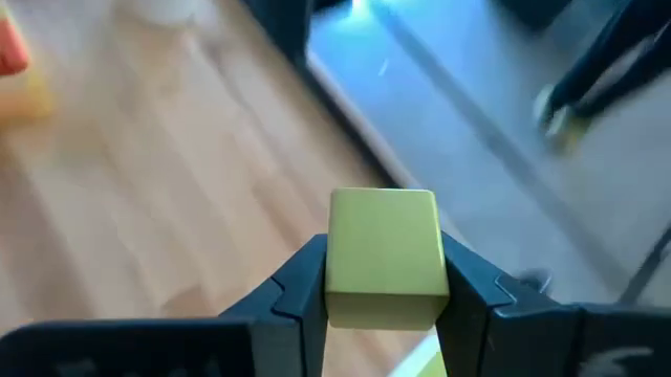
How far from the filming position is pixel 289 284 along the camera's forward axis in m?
0.07

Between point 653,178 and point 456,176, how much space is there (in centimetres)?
157.9

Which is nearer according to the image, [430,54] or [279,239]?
[279,239]

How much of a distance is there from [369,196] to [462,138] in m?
1.85

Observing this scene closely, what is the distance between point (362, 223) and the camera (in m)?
0.09

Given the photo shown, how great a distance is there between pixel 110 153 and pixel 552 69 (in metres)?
2.81

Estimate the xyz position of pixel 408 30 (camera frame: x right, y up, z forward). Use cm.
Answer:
(40.9, 97.0, 207.2)

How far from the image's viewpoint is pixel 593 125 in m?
2.26

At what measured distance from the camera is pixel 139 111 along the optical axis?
392mm

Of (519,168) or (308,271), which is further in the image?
(519,168)

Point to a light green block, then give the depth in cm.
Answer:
(382, 257), 8.5 cm

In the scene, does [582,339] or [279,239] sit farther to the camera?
[279,239]

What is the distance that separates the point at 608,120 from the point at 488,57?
988 mm

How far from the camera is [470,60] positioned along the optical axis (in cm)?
214.4

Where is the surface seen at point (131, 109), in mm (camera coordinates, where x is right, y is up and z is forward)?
(-243, 93, 391)

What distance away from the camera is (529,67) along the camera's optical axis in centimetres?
232.0

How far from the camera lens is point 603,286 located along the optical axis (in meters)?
1.66

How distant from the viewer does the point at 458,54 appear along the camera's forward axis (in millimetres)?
2130
